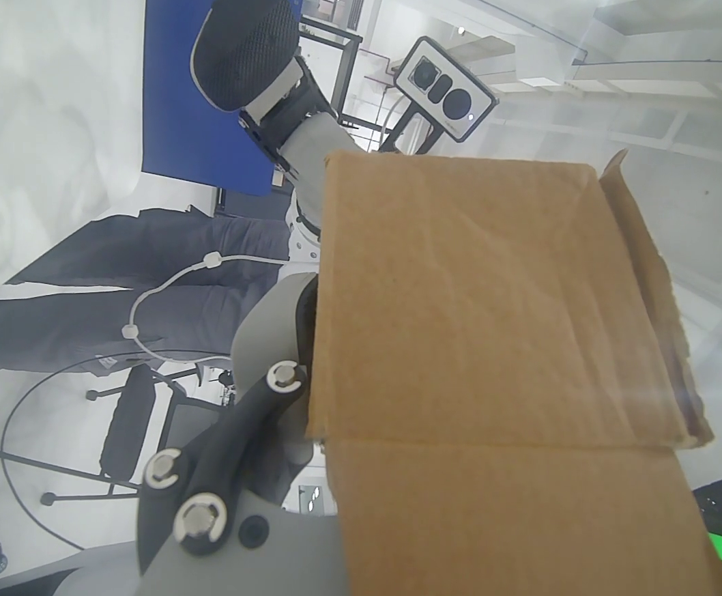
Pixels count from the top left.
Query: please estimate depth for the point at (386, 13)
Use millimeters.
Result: Looks like 5853 mm.
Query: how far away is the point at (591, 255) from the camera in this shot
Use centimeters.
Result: I'd estimate 9.3 cm.
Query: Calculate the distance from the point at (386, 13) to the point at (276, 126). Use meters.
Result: They're about 7.598 m apart.
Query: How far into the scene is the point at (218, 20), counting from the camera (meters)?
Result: Roughly 0.138 m.
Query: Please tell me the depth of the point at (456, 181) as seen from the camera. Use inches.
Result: The point at (456, 181) sits about 4.0 in away.
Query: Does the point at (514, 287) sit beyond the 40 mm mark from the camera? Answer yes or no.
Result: Yes
